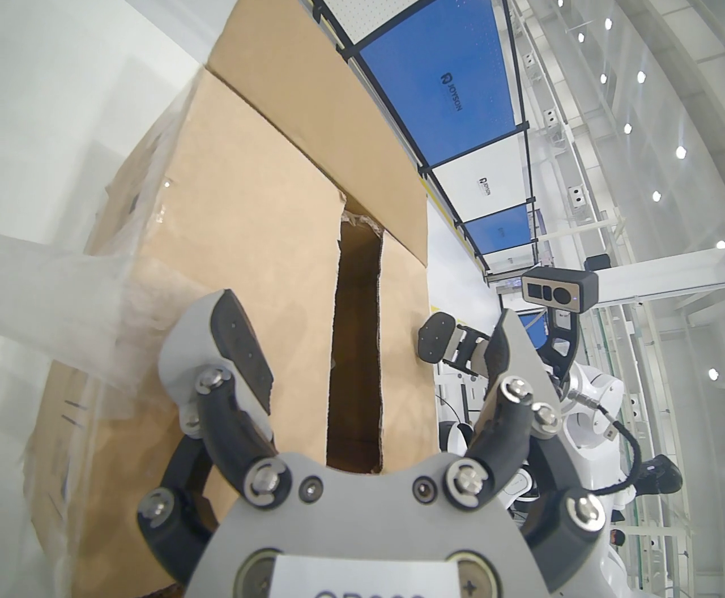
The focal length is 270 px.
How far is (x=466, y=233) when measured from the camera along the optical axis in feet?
14.174

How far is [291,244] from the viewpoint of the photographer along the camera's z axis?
16.6 centimetres

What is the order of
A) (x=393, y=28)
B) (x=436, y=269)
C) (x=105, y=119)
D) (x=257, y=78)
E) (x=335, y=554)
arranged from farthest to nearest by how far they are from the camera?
1. (x=436, y=269)
2. (x=393, y=28)
3. (x=105, y=119)
4. (x=257, y=78)
5. (x=335, y=554)

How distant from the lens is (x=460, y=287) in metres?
3.763

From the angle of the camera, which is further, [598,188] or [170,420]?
[598,188]

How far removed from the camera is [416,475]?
6.2 cm

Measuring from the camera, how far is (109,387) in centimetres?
8.7

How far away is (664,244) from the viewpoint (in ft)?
16.584

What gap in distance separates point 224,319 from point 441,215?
3.753 meters

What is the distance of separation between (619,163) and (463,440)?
24.422 feet

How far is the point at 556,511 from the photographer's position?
63 mm

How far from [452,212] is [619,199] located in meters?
4.827

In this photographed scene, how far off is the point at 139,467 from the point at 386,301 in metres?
0.216

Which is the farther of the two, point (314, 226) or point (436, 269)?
point (436, 269)

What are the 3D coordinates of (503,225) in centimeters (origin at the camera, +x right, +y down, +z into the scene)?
(205.4, -112.8, 411.5)

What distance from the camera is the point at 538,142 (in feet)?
18.077

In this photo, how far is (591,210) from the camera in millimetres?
5667

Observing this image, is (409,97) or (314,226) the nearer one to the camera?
(314,226)

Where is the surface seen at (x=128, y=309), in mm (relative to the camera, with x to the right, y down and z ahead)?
(-89, 4, 95)

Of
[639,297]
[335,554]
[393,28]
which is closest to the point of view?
[335,554]

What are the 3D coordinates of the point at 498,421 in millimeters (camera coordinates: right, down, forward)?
(35, 33, 72)

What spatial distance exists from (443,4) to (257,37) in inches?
92.18

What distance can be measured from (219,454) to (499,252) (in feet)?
18.375
